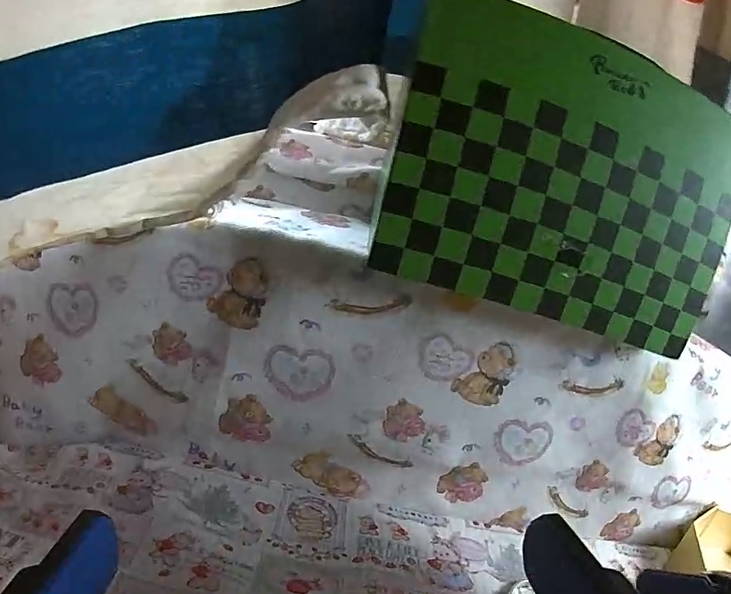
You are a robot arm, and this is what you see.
Question: Check: the spot at (329, 316) nearer than 400 millimeters to camera?
Answer: yes

Question: Report the depth value at the green checkered box @ (553, 198). [mm] Tell me briefly.
Answer: Estimated at 195 millimeters.

Question: How far is the spot at (389, 480) from where the picture was taken in mm? Tell me briefly.
Answer: Depth: 265 millimeters.

Question: Could you check which is nearer to the camera, the spot at (47, 223) or the spot at (423, 462)? Tell me briefly.
Answer: the spot at (47, 223)

Question: Distance of the spot at (342, 299) from the lens in mm? Tell me briefly.
Answer: Its depth is about 234 millimeters.

Question: Please give distance of the spot at (270, 318) from the green checkered box @ (553, 198). [mm] Tell me briefly.
Answer: The distance is about 146 millimeters.

Question: So how far away from us is the spot at (159, 297) in this picture in mm? Tell me briefly.
Answer: Somewhere near 233 millimeters.

Question: What's the depth to the spot at (270, 318) in mm? Tell me briefly.
Answer: About 237 millimeters from the camera.

